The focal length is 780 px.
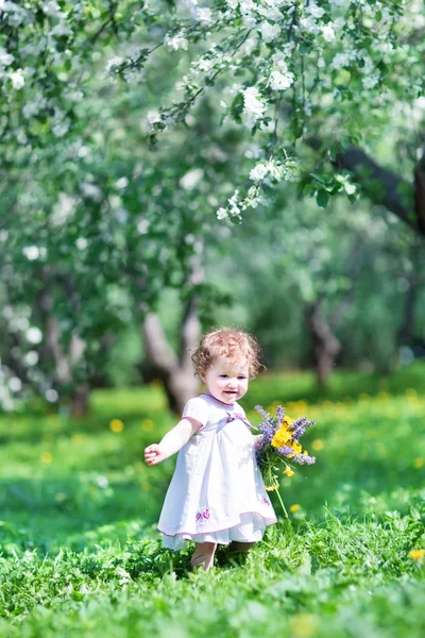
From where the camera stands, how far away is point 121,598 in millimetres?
3357

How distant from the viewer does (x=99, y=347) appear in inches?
305

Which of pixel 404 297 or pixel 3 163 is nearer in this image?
pixel 3 163

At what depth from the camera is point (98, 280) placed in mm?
8953

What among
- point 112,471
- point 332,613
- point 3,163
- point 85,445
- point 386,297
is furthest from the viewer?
point 386,297

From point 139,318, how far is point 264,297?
1055 centimetres

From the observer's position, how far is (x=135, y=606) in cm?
315

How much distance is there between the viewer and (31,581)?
4.03 metres

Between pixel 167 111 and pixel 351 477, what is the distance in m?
4.66

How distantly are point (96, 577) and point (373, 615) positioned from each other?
5.99ft

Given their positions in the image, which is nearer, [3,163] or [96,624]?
[96,624]

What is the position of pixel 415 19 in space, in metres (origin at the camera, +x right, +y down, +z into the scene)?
(1.51, -2.21, 5.77)

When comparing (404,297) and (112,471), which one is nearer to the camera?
(112,471)

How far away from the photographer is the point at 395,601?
2.72 meters

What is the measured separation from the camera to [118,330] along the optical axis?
733 cm

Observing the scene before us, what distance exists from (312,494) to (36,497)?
2.88 metres

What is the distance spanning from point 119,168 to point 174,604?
15.0 feet

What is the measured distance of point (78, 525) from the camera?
6.71 meters

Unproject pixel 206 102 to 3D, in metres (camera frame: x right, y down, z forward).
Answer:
(-0.07, -2.71, 9.75)

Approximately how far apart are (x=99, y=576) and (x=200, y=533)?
72 centimetres

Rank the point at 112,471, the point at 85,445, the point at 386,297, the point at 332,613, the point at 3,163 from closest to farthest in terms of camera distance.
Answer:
1. the point at 332,613
2. the point at 3,163
3. the point at 112,471
4. the point at 85,445
5. the point at 386,297

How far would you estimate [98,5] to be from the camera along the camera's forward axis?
493 centimetres

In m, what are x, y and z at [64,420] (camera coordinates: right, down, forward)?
(-2.76, 1.89, 14.52)
